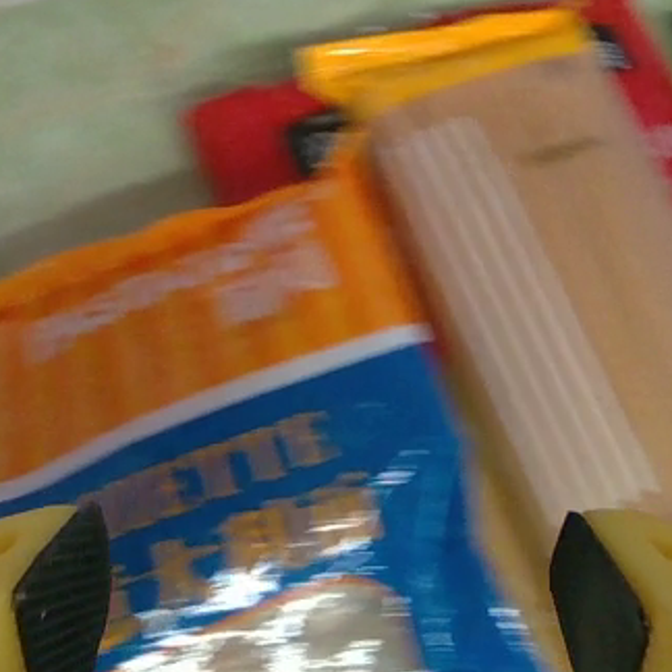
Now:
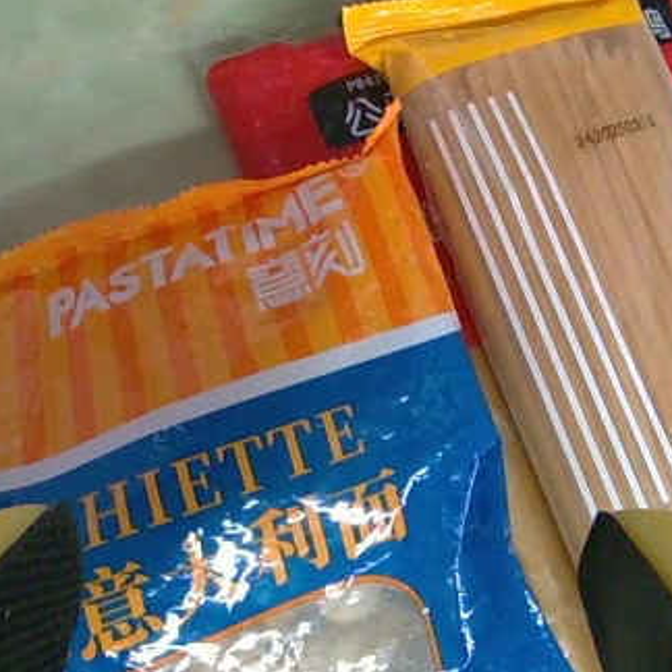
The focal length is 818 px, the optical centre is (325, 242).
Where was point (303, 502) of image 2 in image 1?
[280, 505]
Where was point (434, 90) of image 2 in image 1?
[394, 119]
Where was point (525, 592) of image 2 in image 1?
[499, 594]
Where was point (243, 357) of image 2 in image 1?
[217, 369]
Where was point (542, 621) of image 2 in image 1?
[515, 622]
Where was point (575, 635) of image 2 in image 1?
[546, 636]
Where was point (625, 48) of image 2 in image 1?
[575, 76]
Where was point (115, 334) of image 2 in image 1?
[95, 354]
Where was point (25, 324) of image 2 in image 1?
[11, 349]
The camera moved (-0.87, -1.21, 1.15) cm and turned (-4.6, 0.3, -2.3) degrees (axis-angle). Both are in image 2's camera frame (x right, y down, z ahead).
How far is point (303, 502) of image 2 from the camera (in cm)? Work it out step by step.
Same point in image 1: (280, 505)
Lens distortion: small
Corrected for the turn = (280, 505) rotated by (4.6, -0.3, 2.3) degrees = (268, 432)
Shift in y = 432 - 502 = -70 px
Pixels from centre = 432 - 242 = 190 px
Depth = (focal length · move down - pixels from centre · move ahead) / shift = (818 · (-1.21) - 190 · 1.15) / (-70) = (-989.78 - 218.5) / (-70) = -1208.28 / (-70) = 17.3 cm
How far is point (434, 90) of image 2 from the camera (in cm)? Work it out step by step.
Same point in image 1: (394, 119)
Lens distortion: small
Corrected for the turn = (394, 119) rotated by (4.6, -0.3, 2.3) degrees = (397, 54)
Shift in x = 397 - 434 = -37 px
Pixels from centre = 397 - 325 = 72 px
Depth = (focal length · move right - pixels from centre · move ahead) / shift = (818 · (-0.87) - 72 · 1.15) / (-37) = (-711.66 - 82.8) / (-37) = -794.46 / (-37) = 21.5 cm
